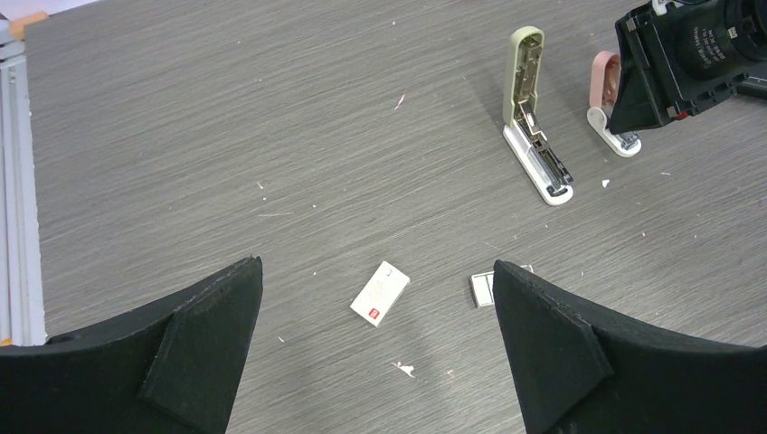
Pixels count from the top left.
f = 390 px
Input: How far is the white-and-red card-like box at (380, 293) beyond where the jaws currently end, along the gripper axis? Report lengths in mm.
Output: Around 99mm.
